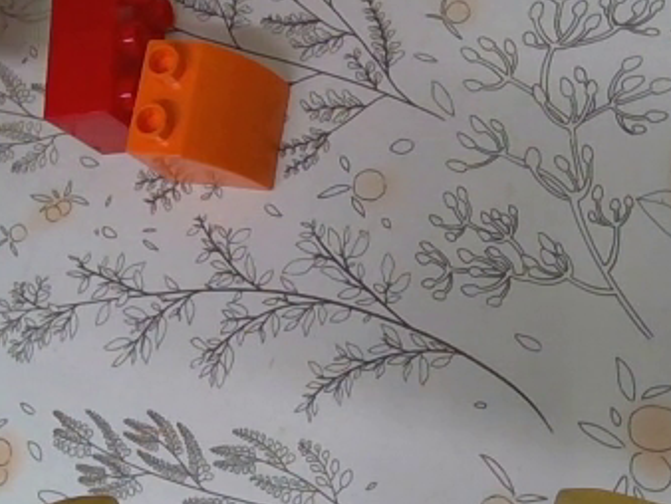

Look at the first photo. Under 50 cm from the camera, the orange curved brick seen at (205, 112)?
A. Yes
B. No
A
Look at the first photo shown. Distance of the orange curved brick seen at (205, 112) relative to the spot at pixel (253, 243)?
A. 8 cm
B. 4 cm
B
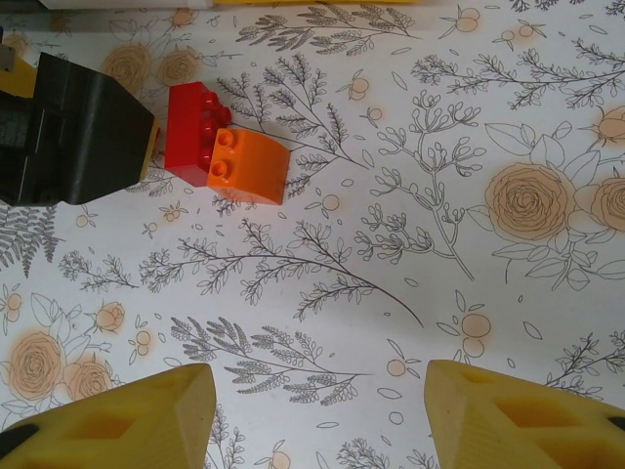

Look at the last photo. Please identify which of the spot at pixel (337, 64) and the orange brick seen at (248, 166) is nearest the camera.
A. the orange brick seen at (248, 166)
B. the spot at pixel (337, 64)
A
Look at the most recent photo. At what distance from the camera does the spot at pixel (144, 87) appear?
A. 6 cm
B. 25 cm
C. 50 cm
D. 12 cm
B
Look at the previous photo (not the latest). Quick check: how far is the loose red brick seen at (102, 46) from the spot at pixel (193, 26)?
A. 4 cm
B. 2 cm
A
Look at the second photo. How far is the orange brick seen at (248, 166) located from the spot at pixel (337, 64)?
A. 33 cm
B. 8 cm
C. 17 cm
B
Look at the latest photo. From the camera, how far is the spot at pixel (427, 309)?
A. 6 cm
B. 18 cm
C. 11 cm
B
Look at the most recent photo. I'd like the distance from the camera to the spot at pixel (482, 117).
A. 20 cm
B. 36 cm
A
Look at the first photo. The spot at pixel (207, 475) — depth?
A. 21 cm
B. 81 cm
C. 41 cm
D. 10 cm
A
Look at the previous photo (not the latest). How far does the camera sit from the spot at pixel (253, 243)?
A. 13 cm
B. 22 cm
B
